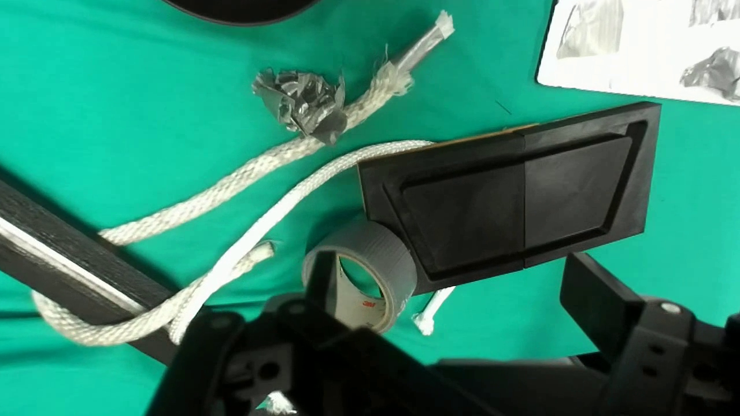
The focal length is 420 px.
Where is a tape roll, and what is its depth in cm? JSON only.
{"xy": [363, 243], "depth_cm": 34.8}
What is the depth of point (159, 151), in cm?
36.0
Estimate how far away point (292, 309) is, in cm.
11.3
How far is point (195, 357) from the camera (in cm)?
9.4
